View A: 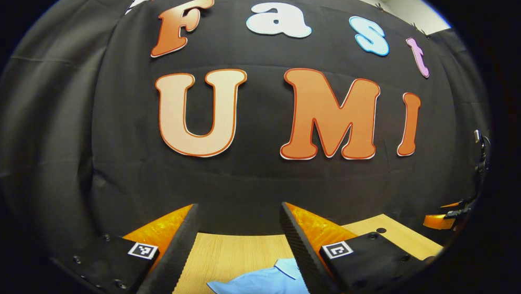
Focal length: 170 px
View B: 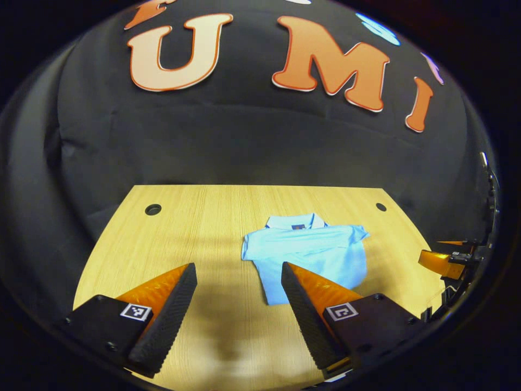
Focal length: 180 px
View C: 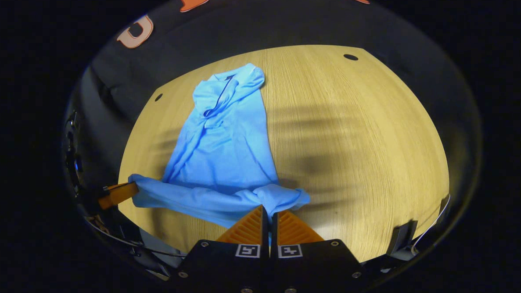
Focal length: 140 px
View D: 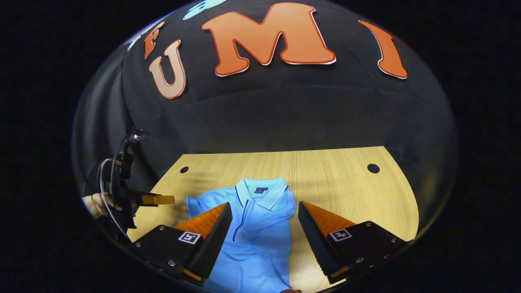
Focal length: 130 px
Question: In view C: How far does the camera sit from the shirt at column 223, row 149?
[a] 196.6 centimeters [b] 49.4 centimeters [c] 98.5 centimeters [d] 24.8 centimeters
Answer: [d] 24.8 centimeters

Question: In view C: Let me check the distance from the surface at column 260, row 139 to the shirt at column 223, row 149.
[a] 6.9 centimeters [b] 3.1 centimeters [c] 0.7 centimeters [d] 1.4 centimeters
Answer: [a] 6.9 centimeters

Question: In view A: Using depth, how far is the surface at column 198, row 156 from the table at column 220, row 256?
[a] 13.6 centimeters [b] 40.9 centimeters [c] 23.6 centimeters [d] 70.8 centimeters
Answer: [b] 40.9 centimeters

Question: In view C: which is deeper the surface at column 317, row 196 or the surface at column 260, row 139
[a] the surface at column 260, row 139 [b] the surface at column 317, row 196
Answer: [a] the surface at column 260, row 139

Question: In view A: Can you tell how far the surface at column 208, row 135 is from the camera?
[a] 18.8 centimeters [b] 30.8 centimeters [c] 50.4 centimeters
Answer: [c] 50.4 centimeters

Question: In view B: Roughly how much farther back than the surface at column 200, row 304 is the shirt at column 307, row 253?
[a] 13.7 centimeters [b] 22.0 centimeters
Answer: [a] 13.7 centimeters

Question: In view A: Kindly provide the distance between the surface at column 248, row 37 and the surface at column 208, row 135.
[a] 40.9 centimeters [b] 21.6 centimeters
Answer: [a] 40.9 centimeters

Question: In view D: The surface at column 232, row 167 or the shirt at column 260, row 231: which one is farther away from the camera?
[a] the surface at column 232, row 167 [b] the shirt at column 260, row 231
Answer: [a] the surface at column 232, row 167

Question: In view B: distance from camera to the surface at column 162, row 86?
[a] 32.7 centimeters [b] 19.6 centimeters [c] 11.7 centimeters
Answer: [a] 32.7 centimeters

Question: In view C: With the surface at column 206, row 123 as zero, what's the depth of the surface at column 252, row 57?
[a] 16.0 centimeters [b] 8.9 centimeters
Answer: [a] 16.0 centimeters

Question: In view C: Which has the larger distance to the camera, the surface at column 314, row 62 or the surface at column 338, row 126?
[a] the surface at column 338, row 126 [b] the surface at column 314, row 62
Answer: [b] the surface at column 314, row 62

